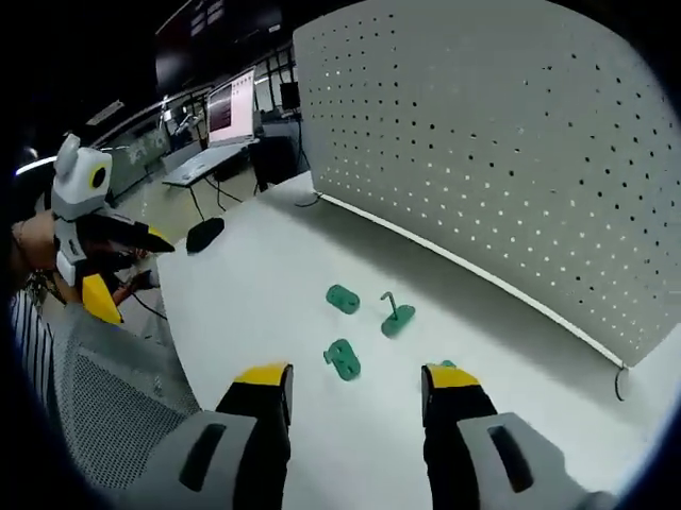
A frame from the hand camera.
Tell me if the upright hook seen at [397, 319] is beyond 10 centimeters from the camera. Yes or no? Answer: Yes.
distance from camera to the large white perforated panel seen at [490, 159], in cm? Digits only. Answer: 19.3
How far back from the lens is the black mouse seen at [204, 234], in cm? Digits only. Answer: 37.6
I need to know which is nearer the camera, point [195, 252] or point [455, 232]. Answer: point [455, 232]
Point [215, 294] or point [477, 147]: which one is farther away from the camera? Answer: point [215, 294]
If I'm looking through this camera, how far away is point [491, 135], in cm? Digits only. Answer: 17.6
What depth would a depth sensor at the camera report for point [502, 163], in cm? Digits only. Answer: 18.5
